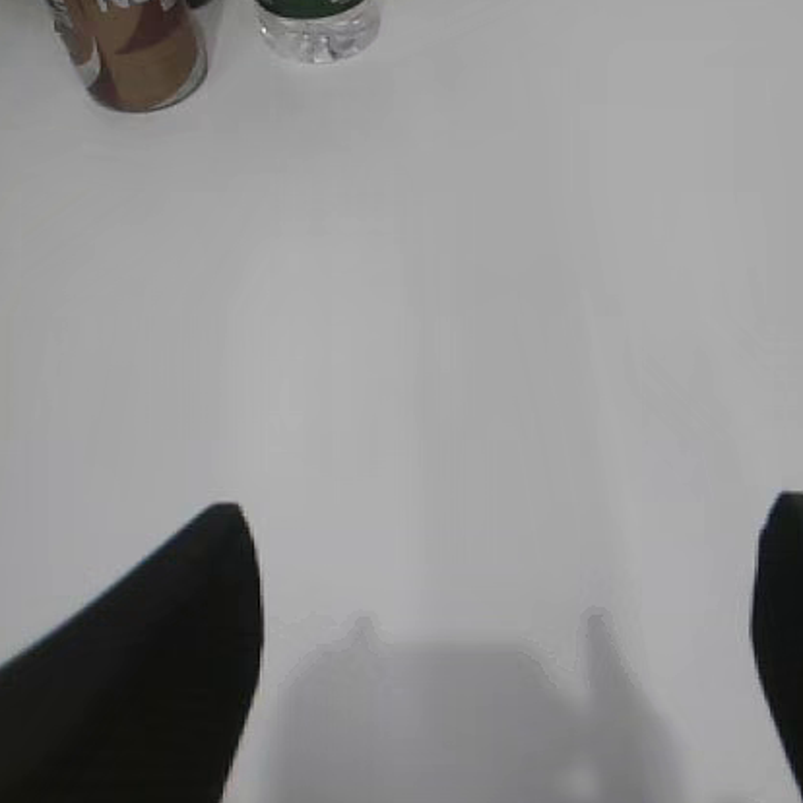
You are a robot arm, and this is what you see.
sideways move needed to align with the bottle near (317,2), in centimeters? Left: 6.2 centimeters
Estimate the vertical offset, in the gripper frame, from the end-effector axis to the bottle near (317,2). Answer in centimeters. Up: 5.3 centimeters
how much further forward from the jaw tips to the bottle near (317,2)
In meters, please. 0.253 meters
